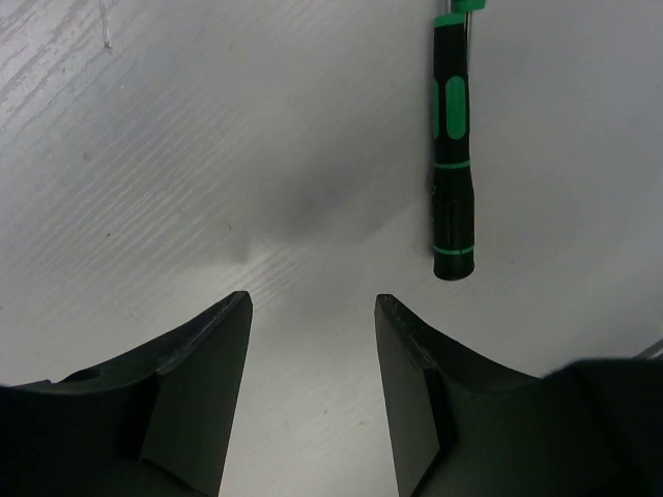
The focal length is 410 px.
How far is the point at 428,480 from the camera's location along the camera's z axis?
0.255 feet

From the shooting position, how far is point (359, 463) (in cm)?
23.4

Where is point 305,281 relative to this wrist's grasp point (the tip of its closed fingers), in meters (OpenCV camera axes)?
(-0.004, -0.006, 0.021)

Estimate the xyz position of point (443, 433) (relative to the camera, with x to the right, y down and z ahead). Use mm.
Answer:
(19, 29, 66)

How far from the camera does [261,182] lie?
0.483 ft

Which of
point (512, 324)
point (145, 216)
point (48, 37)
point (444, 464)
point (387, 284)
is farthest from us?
point (512, 324)

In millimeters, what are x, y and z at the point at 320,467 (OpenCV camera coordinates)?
(-4, 121, 228)

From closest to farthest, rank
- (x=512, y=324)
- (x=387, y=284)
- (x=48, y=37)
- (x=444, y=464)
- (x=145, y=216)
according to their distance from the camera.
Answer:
(x=444, y=464)
(x=48, y=37)
(x=145, y=216)
(x=387, y=284)
(x=512, y=324)

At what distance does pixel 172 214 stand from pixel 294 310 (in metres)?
0.06

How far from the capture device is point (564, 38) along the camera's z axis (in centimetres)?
14.6

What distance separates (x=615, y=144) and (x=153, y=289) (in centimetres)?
20.1

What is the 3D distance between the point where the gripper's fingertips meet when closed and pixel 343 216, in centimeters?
3.6

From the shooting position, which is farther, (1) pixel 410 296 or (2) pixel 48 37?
(1) pixel 410 296

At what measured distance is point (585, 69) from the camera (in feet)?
0.50

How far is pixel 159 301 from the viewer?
0.526 ft

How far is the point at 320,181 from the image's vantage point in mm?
152

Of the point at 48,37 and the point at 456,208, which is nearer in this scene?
the point at 48,37

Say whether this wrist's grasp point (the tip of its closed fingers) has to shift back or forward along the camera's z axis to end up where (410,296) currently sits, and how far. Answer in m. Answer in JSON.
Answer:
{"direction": "forward", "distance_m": 0.036}

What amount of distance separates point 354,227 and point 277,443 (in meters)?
0.13

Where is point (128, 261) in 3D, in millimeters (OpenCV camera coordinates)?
(-74, 2, 150)

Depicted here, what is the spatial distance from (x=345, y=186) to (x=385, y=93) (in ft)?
0.12

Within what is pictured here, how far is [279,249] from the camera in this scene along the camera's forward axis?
161 mm

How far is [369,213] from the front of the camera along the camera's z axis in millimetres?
162

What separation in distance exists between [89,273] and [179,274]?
0.03m

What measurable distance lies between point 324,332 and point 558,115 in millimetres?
132

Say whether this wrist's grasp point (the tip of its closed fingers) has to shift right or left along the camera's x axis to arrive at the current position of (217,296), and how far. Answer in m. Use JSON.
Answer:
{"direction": "left", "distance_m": 0.039}

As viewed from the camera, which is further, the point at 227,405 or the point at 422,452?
the point at 227,405
